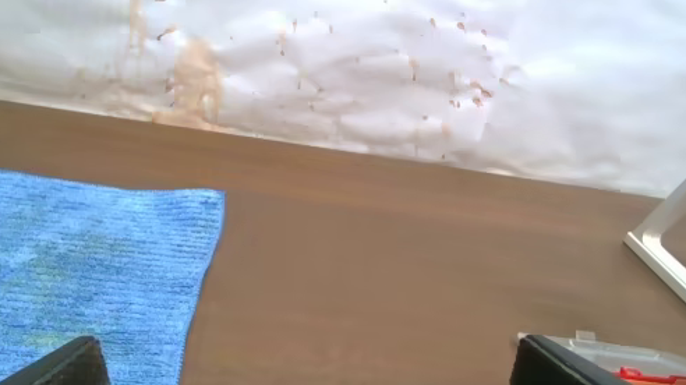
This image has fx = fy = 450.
- farther object (pixel 601,57 | pixel 138,16): pixel 601,57
- pixel 614,275 distance from lens: 49 cm
- depth at pixel 452,133: 64 cm
- 3D distance between pixel 614,275 and pixel 601,57: 29 cm
- pixel 622,242 to pixel 138,16 dist: 63 cm
- pixel 622,242 camera depth: 56 cm
